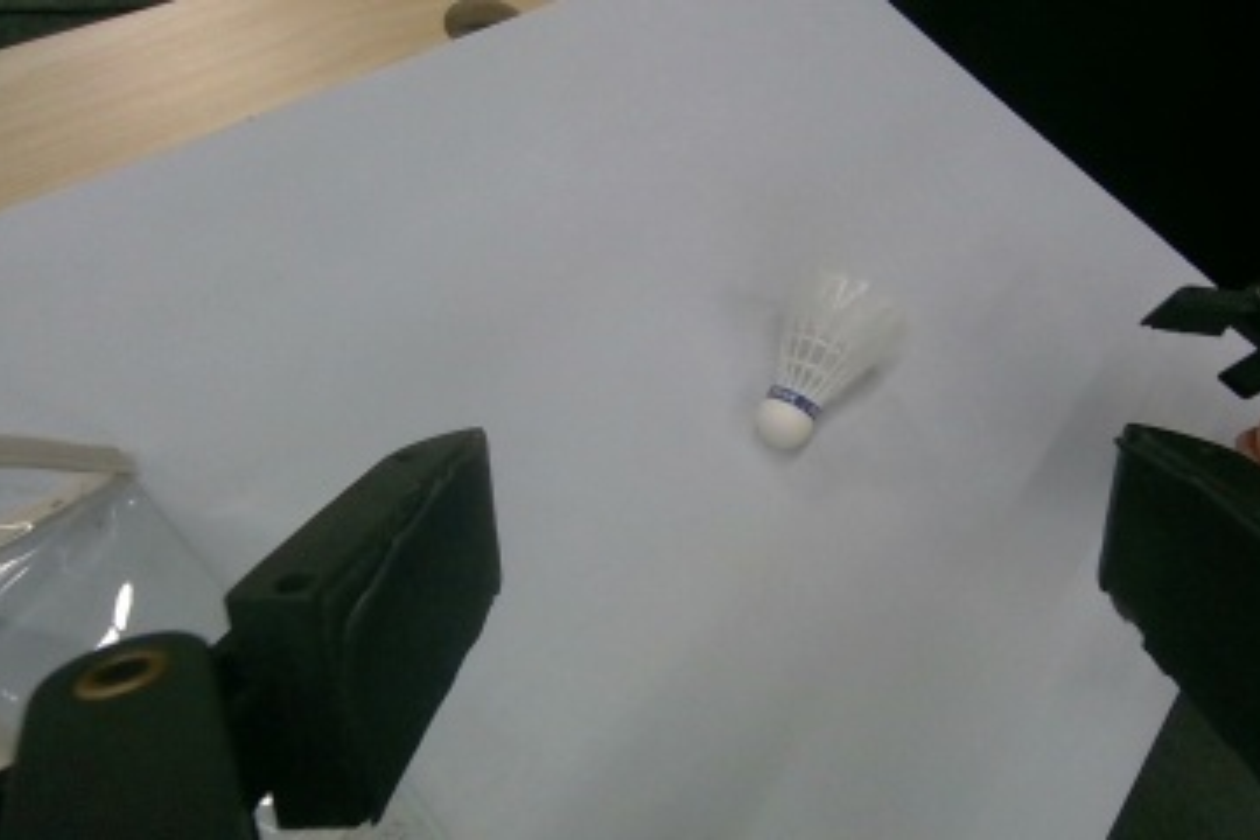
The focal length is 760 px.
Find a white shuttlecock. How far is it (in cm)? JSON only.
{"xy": [845, 323], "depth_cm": 34.0}
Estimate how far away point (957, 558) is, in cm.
36.0
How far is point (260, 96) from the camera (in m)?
0.382
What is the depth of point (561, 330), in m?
0.352
